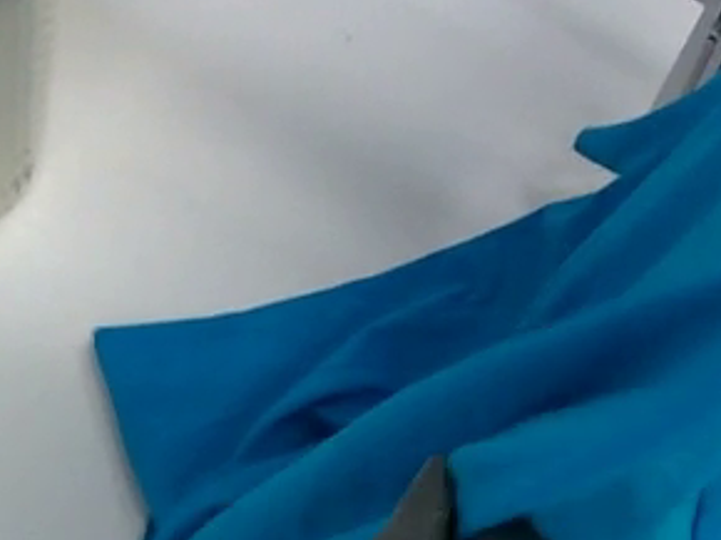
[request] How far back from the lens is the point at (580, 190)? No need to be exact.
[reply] about 24 inches
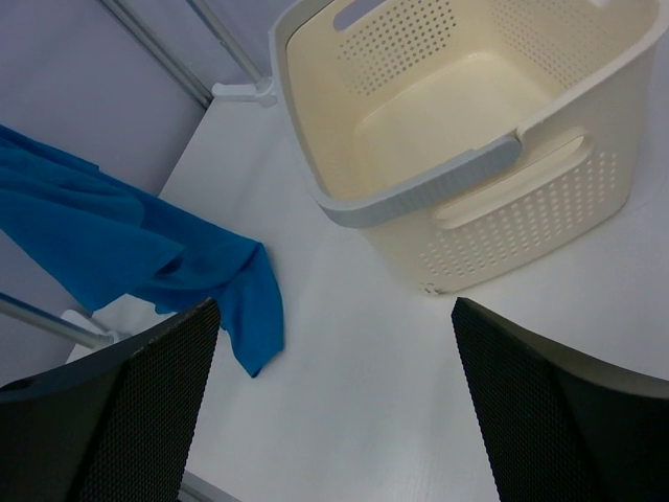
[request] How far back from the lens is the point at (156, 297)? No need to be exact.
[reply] about 21 inches
